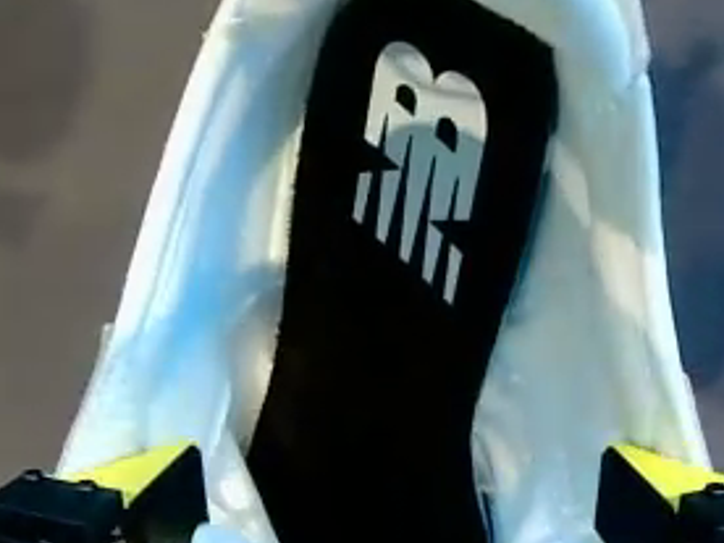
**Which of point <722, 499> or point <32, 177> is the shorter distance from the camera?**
Point <722, 499>.

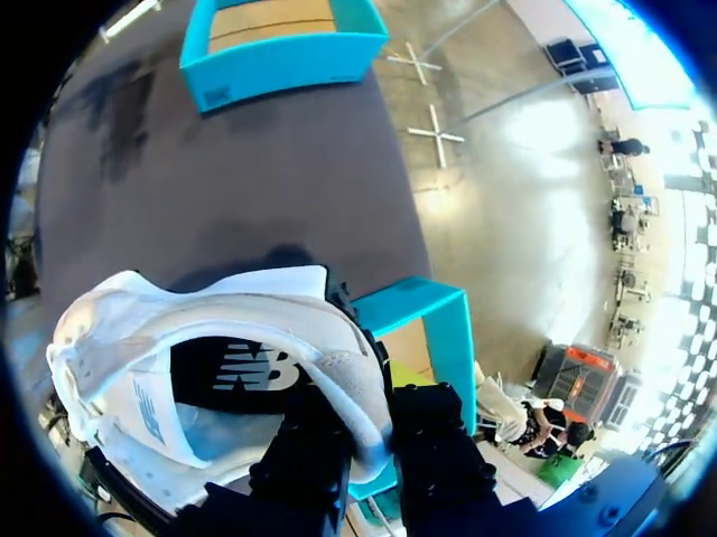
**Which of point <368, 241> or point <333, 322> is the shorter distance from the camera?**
Point <333, 322>.

